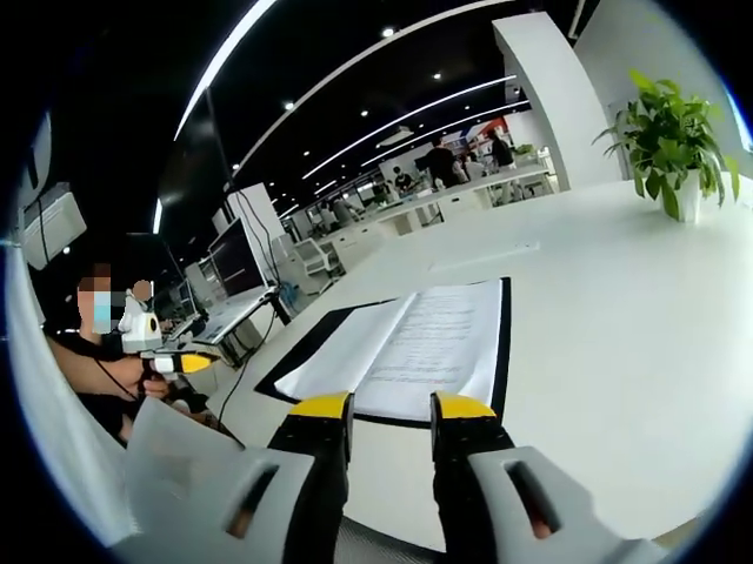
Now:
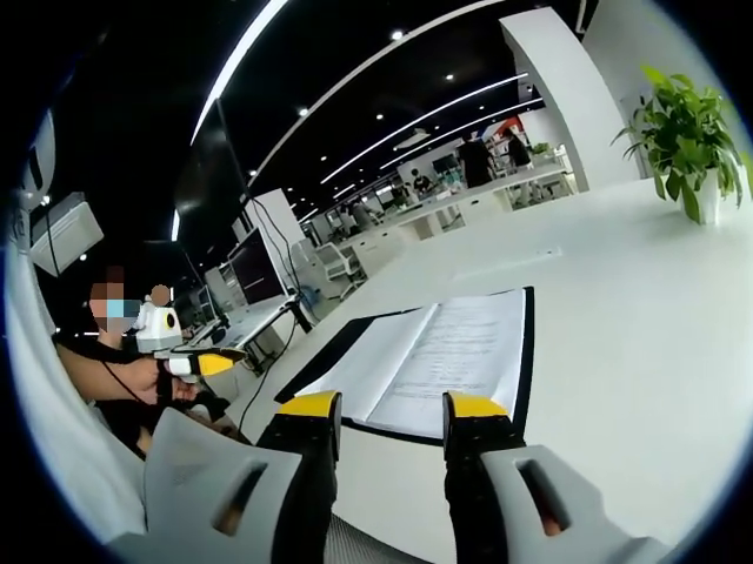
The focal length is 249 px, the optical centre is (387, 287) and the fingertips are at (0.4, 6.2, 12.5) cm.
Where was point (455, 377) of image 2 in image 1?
[433, 362]
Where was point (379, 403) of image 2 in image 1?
[357, 388]
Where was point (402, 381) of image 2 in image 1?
[380, 366]
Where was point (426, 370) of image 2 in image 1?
[404, 355]
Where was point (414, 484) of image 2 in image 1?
[395, 468]
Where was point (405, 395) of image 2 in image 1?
[383, 379]
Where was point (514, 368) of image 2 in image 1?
[491, 352]
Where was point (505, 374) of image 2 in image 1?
[482, 358]
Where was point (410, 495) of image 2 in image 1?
[390, 478]
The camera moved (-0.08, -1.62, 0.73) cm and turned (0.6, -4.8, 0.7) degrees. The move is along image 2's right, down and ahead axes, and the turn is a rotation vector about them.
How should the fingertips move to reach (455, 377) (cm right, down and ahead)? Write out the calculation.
In image 1: (433, 362)
Lens distortion: too large to triangulate
Depth ~ 29.4 cm
Right of the camera ~ 8.7 cm
Down from the camera ~ 11.6 cm
From the fingertips = (right, down, depth) - fingertips = (8.7, 11.6, 29.4) - (0.4, 6.2, 12.5) = (8.3, 5.4, 16.9) cm
Between the fingers? no
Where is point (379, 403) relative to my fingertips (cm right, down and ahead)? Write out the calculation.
In image 1: (357, 388)
Lens distortion: too large to triangulate
Depth ~ 31.6 cm
Right of the camera ~ -1.1 cm
Down from the camera ~ 16.0 cm
From the fingertips = (right, down, depth) - fingertips = (-1.1, 16.0, 31.6) - (0.4, 6.2, 12.5) = (-1.5, 9.8, 19.1) cm
Between the fingers? no
